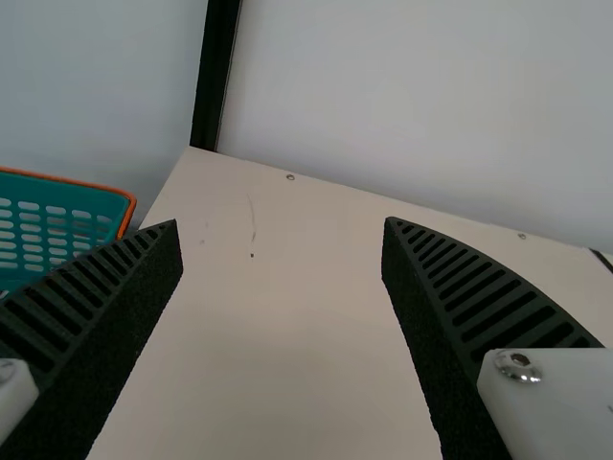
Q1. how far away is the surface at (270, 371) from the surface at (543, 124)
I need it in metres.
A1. Around 0.601 meters.

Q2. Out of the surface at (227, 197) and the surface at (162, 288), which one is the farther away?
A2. I think the surface at (227, 197).

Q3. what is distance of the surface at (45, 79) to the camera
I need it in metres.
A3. I'd estimate 0.558 meters.

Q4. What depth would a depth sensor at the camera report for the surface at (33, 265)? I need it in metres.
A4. I'd estimate 0.557 meters.

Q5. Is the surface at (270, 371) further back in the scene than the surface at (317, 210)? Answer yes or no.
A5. No

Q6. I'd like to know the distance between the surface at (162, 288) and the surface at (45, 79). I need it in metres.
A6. 0.605 meters

